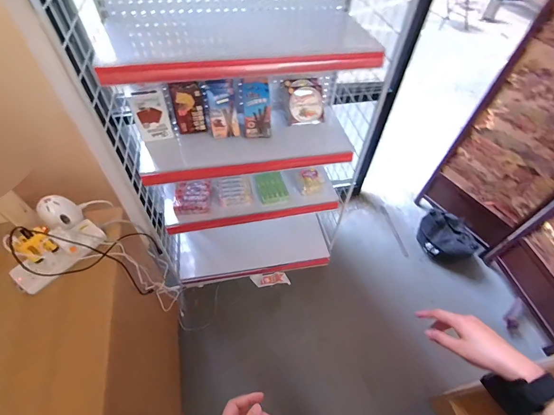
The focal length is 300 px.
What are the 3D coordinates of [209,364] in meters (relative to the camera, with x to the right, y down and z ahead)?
(-0.278, 0.650, 1.240)

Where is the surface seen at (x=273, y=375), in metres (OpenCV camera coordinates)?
(-0.013, 0.721, 1.272)

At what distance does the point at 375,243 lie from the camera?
1604 mm

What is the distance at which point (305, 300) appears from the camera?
4.581 ft

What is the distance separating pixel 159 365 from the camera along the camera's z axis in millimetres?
995

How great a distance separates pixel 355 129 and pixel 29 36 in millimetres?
922

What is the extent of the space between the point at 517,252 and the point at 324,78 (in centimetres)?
123.1

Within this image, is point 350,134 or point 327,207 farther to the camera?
point 327,207

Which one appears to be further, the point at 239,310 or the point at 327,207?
the point at 239,310

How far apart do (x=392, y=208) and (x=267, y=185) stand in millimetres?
951

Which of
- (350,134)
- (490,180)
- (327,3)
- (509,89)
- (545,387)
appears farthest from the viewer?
(490,180)

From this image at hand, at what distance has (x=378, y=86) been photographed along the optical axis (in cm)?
85.2

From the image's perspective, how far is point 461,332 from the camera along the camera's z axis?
42.4 centimetres

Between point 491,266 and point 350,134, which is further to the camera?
point 491,266

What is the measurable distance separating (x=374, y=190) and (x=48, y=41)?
64.62 inches

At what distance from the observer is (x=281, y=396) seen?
48.57 inches

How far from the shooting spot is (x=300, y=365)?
1.29 meters

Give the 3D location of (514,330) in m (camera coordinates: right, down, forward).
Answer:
(1.102, 0.569, 1.337)

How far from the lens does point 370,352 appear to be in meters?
1.25

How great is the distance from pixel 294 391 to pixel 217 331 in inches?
16.11

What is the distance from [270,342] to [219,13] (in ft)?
4.14

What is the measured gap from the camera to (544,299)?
1291 millimetres

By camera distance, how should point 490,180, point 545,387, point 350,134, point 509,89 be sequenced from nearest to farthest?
1. point 545,387
2. point 350,134
3. point 509,89
4. point 490,180
